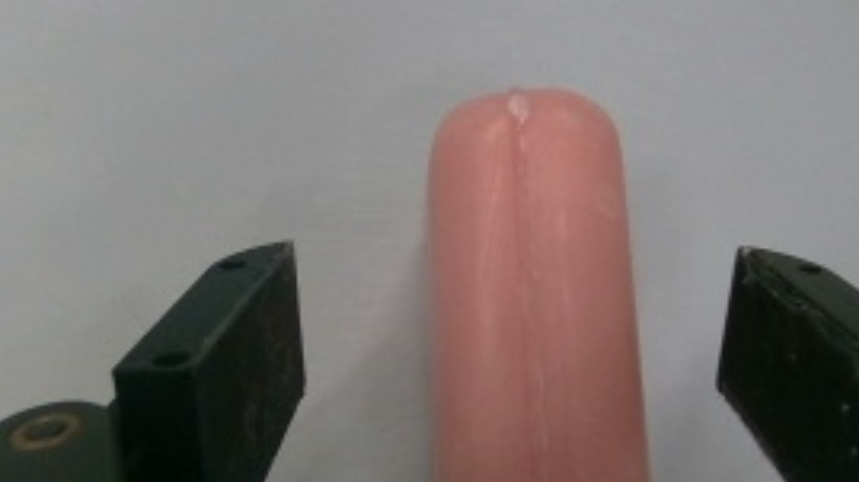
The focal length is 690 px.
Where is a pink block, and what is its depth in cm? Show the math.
Position in the image: (541, 445)
Edges: (436, 372), (636, 354)
Size in the image = sqrt((636 - 436)^2 + (372 - 354)^2) = 201 px
Physical size ≈ 2.8 cm
Depth = focal length * physical size / size in the image = 690 * 2.8 / 201 = 9.6 cm
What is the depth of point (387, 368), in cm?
14.5
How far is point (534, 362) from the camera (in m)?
0.093
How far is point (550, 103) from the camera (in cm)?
10.1
